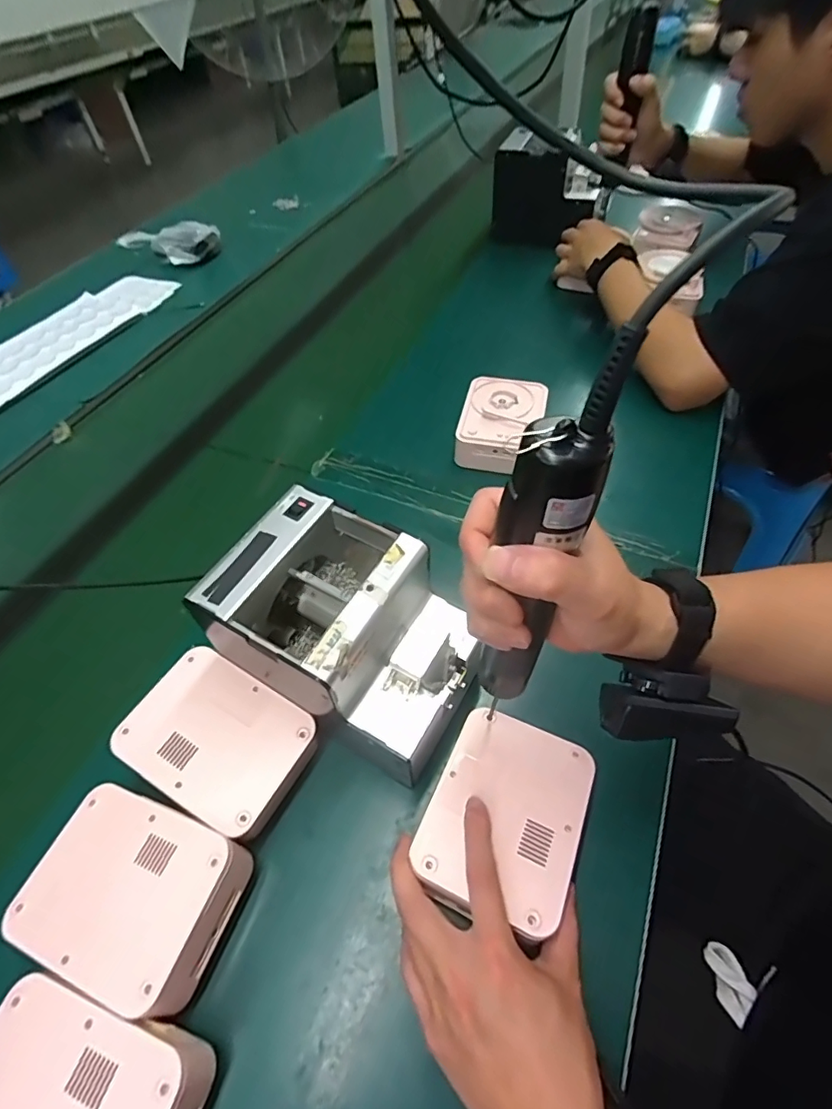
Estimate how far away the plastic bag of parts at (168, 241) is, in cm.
106.7
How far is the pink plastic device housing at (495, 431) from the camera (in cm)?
63.6
